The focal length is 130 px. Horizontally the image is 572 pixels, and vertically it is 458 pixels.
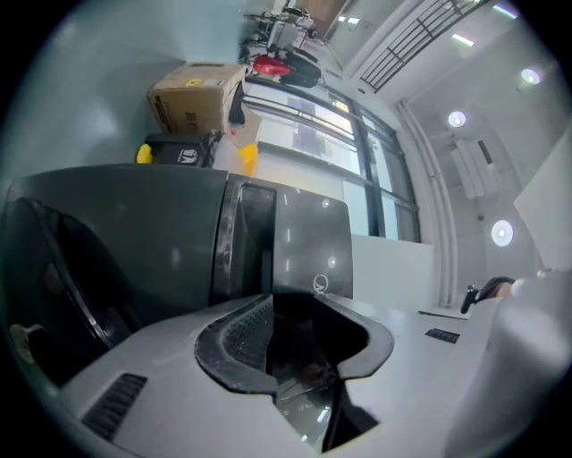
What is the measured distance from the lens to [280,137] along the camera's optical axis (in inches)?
62.72

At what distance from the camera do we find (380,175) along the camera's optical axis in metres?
2.240

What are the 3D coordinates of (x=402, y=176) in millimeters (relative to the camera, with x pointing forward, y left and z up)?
(2743, -2874, 1237)

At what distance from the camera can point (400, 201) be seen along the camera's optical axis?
230.5cm

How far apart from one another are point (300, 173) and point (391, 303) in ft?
6.674

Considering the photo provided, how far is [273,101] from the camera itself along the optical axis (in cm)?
160.9

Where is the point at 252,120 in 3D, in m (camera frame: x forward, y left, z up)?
(0.946, 0.310, 0.880)

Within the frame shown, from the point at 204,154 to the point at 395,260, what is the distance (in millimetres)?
2187

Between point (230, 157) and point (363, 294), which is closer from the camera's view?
point (230, 157)

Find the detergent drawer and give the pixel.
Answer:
(309, 236)

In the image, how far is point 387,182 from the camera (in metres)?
2.302

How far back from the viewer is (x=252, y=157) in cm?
72.8

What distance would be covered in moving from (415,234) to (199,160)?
392.1 cm

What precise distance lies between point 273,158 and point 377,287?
1927mm

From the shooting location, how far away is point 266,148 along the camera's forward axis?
1.456 metres

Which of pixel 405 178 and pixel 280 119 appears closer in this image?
pixel 280 119

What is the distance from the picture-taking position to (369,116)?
2.776 meters

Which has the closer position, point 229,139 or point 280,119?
point 229,139
